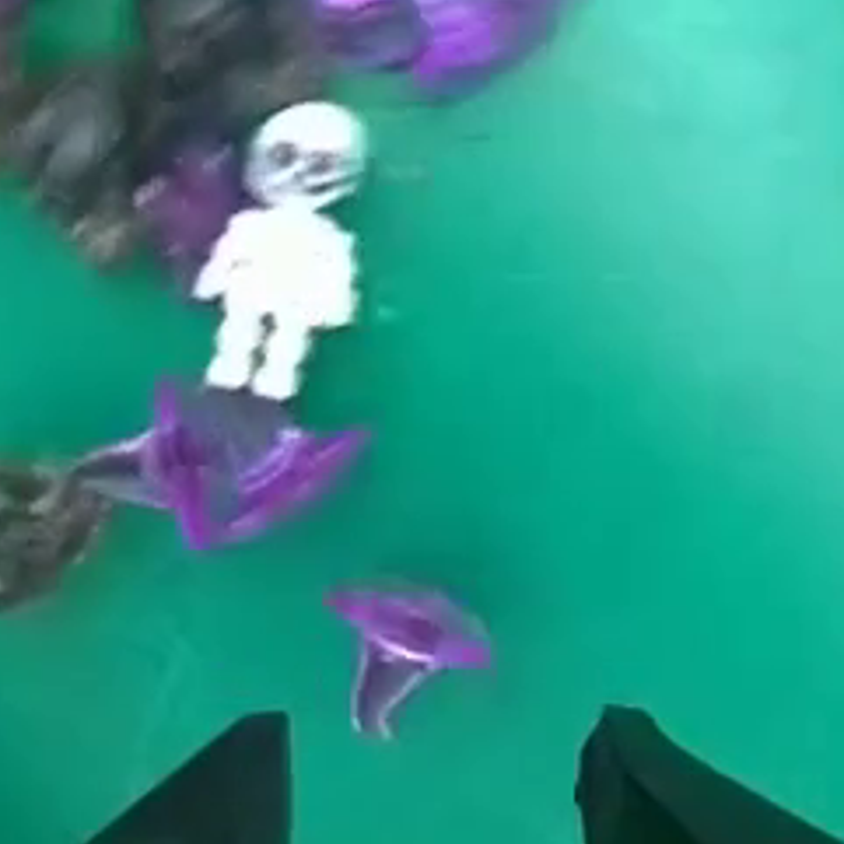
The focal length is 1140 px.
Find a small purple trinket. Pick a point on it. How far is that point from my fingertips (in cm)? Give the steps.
Where the fingertips would meet: pixel (447, 763), depth: about 10.9 cm
Small purple trinket: pixel (404, 639), depth: about 15.5 cm
Ahead = object depth - fingertip depth = 15.5 - 10.9 = 4.6 cm
Right of the fingertips: about -0.1 cm
Down from the fingertips: about -0.9 cm
Total distance = sqrt(ahead^2 + right^2 + down^2) = sqrt(4.6^2 + (-0.1)^2 + (-0.9)^2) = 4.7 cm
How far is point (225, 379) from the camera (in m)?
0.145
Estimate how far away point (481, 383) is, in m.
0.148
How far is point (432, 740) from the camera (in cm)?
15.8
